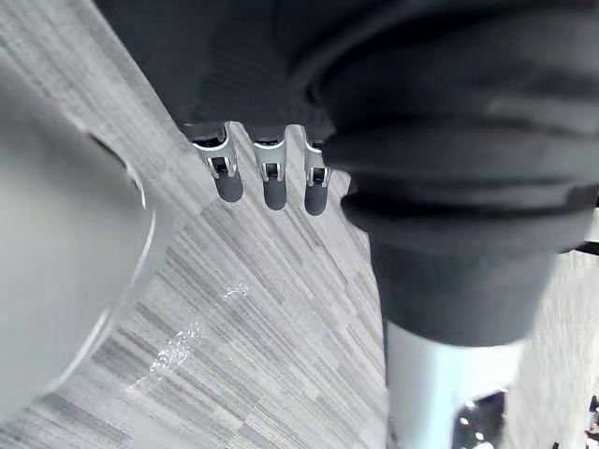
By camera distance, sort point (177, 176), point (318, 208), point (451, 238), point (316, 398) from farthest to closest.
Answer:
1. point (316, 398)
2. point (177, 176)
3. point (318, 208)
4. point (451, 238)

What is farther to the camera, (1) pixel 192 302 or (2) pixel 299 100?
(1) pixel 192 302

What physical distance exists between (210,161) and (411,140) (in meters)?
0.119

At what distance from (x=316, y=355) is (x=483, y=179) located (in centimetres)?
99.1

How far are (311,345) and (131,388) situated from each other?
50.4 centimetres

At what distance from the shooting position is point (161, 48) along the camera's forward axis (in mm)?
76

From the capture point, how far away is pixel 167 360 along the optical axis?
0.660m

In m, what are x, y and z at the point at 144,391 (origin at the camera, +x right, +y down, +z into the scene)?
(-0.360, 0.345, 0.637)

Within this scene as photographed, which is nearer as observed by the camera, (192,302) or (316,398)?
(192,302)

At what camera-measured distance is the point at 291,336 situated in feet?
2.884

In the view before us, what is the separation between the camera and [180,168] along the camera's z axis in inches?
24.42

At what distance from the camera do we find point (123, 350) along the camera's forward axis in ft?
1.973

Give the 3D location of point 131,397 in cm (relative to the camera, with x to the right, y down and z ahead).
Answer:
(-38.0, 34.8, 62.1)

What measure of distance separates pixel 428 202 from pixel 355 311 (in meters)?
1.048

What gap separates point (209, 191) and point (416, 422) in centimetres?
66.7

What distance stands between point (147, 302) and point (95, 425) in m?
0.260

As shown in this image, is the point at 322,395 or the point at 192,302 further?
the point at 322,395

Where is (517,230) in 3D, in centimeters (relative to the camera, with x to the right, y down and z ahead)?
(4.1, -0.1, 5.5)

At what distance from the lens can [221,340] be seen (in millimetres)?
737

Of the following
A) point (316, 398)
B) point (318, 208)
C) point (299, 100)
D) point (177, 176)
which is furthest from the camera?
point (316, 398)

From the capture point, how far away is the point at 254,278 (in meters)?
0.774

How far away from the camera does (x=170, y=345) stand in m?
0.661

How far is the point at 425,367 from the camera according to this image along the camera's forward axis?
69 mm
